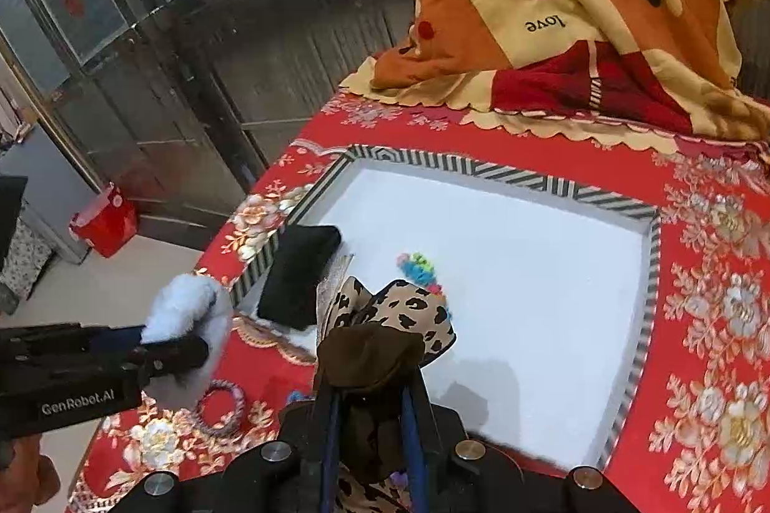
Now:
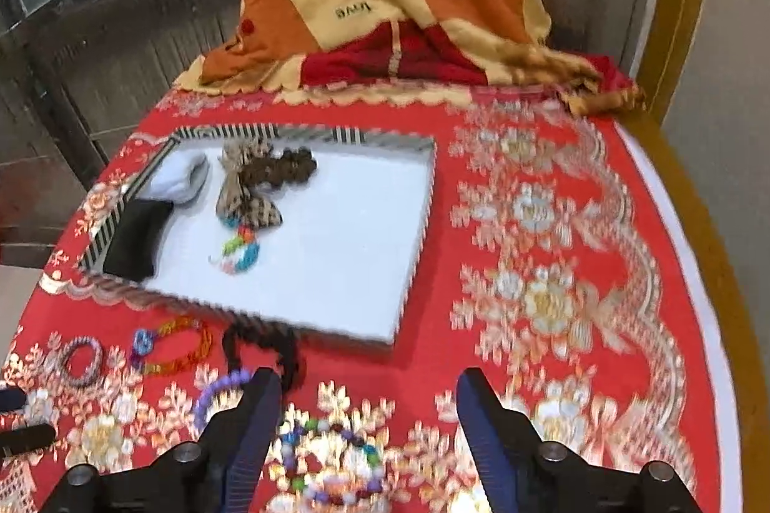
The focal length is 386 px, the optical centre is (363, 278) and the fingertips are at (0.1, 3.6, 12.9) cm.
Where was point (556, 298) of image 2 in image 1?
[748, 423]
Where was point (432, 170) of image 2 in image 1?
[652, 244]
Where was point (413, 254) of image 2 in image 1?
[627, 352]
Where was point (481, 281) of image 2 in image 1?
[686, 395]
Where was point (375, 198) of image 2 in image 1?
[586, 270]
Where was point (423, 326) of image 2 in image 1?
[622, 444]
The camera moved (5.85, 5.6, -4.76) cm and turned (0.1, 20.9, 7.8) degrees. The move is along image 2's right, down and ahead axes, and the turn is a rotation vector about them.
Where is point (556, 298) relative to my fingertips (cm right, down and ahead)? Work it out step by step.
In image 1: (748, 423)
Lens distortion: too large to triangulate
Depth by eye ≈ 29.9 cm
Right of the camera ≈ 16.4 cm
Down from the camera ≈ 1.7 cm
Offset = (right, down, depth) - fingertips = (16.4, 1.7, 29.9) - (0.1, 3.6, 12.9) = (16.3, -1.9, 17.0) cm
Between the fingers? no
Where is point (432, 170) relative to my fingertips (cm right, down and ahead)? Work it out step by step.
In image 1: (652, 244)
Lens distortion: too large to triangulate
Depth by eye ≈ 34.9 cm
Right of the camera ≈ 6.5 cm
Down from the camera ≈ -10.2 cm
Offset = (right, down, depth) - fingertips = (6.5, -10.2, 34.9) - (0.1, 3.6, 12.9) = (6.4, -13.8, 22.0) cm
Between the fingers? no
